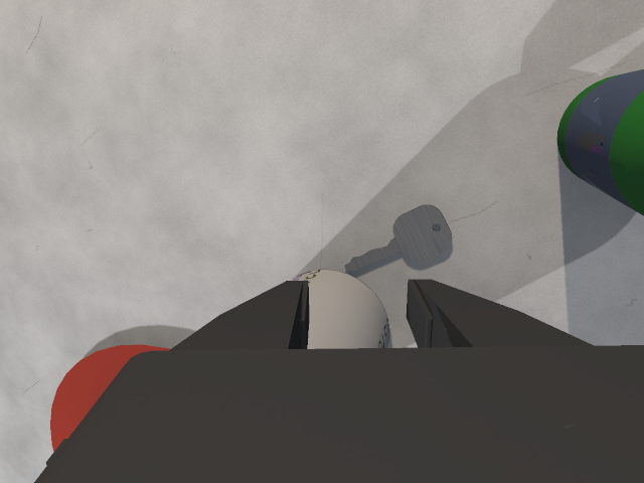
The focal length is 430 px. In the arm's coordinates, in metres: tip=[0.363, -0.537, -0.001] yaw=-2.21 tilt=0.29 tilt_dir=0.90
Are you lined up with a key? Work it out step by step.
Key: pixel (412, 237)
Where the gripper would land: (393, 231)
Error right in the picture ≈ 0.009 m
Error up in the picture ≈ -0.002 m
Picture right, in the arm's axes = (cos(yaw), sin(yaw)) = (cos(-2.21), sin(-2.21)) = (-0.597, -0.803)
Picture up, in the arm's axes = (-sin(yaw), cos(yaw)) = (0.803, -0.597)
Move = error right × picture right + error up × picture up = 0.009 × (-0.597, -0.803) + (-0.002) × (0.803, -0.597) = (-0.007, -0.006) m
Target = tip + move = (0.363, -0.537) + (-0.007, -0.006) = (0.356, -0.543) m
Length of the move = √((-0.007)² + (-0.006)²) = 0.009 m
Lined up (within 0.02 m)? 0.009 < 0.02, so yes
